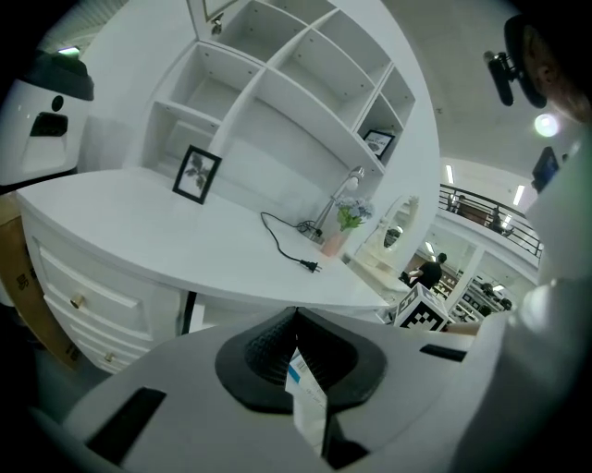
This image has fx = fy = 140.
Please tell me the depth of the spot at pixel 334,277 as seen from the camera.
0.416 m.
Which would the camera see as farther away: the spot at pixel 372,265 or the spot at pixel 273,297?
The spot at pixel 372,265.
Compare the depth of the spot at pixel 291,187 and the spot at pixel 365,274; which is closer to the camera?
The spot at pixel 291,187.
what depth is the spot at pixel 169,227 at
0.200 m.
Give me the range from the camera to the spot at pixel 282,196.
0.732 m.
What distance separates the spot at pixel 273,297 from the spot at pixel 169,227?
0.220 m.
